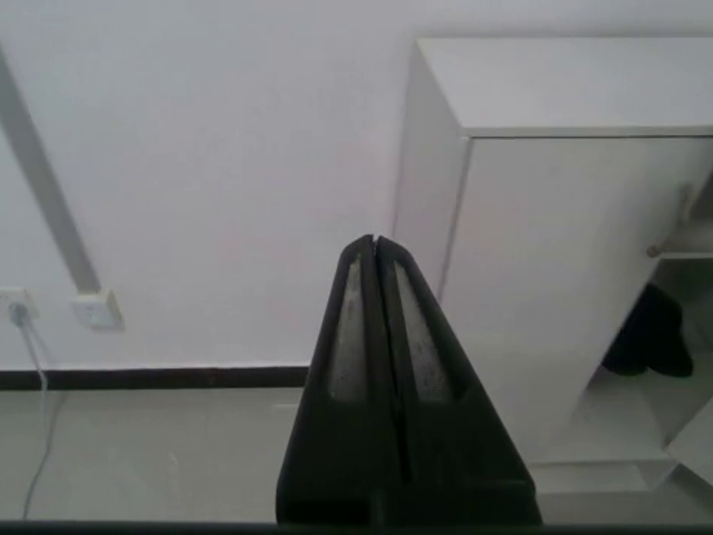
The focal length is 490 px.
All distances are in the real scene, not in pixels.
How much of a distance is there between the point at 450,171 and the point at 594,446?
0.79 meters

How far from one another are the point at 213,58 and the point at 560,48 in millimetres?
511

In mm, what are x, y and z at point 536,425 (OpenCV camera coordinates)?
(332, 293, 909)

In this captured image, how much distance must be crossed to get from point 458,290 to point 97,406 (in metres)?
0.99

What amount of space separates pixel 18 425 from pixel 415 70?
3.903ft

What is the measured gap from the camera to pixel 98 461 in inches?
42.51

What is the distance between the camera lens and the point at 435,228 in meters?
0.63

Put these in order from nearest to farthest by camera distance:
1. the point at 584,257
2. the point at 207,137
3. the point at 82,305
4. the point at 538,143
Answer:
the point at 538,143 → the point at 584,257 → the point at 207,137 → the point at 82,305

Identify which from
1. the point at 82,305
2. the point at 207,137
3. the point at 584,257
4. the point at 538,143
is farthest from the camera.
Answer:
the point at 82,305

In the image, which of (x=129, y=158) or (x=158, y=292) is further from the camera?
(x=158, y=292)

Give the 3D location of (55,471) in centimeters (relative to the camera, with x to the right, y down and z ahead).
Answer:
(-68.2, 46.3, 105.9)

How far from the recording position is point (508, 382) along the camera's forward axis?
800 mm

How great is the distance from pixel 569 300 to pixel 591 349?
0.451 feet

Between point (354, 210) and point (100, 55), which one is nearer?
point (100, 55)

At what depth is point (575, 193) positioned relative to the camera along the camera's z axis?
1.830 ft

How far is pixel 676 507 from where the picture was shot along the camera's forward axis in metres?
1.12

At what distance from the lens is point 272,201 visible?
0.90 meters

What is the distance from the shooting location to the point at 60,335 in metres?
1.07

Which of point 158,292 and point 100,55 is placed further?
point 158,292

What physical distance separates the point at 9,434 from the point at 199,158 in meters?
0.85

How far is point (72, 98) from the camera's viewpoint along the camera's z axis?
752 mm

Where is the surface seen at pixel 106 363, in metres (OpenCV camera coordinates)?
(-0.607, 0.232, 1.145)

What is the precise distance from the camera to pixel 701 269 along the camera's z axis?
93.8cm
